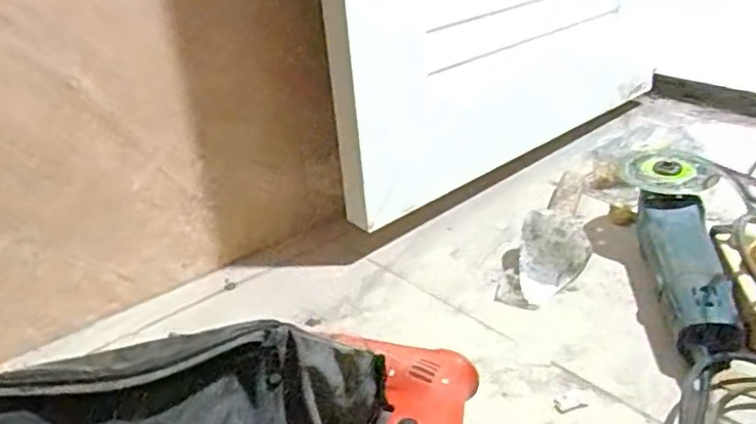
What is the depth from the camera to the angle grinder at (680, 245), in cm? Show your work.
Edges: (659, 149), (724, 353)
Actual size across the view ≈ 21.0 cm
Apparent size = √((724 - 659)² + (353 - 149)²) = 214 px
Focal length ≈ 690 px
Depth = focal length × actual size / apparent size = 690 × 21.0 / 214 = 67.7 cm
